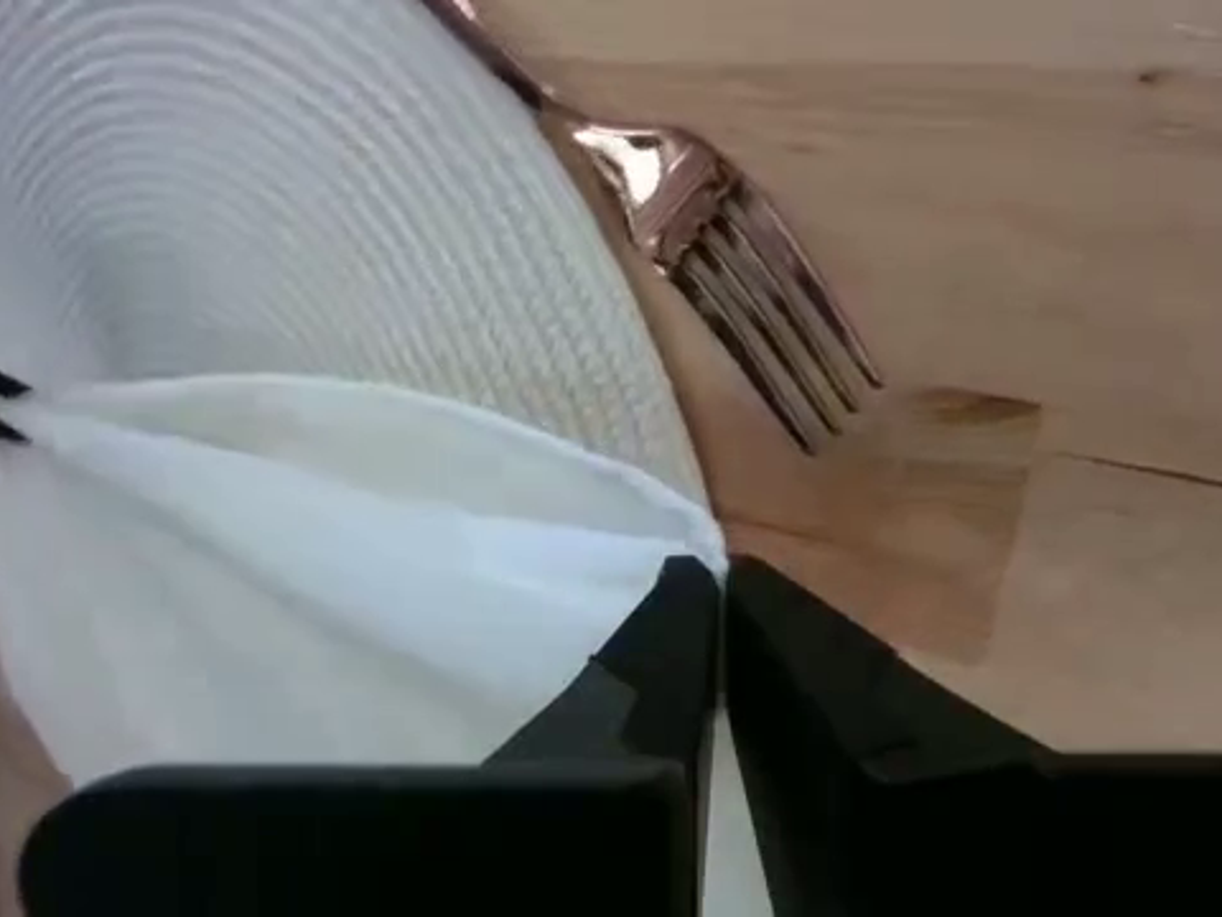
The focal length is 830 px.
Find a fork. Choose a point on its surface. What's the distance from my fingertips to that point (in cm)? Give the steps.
Where the fingertips would meet: pixel (742, 597), depth ≈ 10.9 cm
Fork: pixel (706, 227), depth ≈ 14.3 cm
Ahead = object depth − fingertip depth = 14.3 − 10.9 = 3.4 cm
Right of the fingertips ≈ -0.3 cm
Down from the fingertips ≈ -5.8 cm
Straight-line distance = √(ahead² + right² + down²) = √(3.4² + (-0.3)² + (-5.8)²) = 6.7 cm
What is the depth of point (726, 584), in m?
0.096
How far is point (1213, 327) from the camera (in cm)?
10.9
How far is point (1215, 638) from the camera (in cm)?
11.8
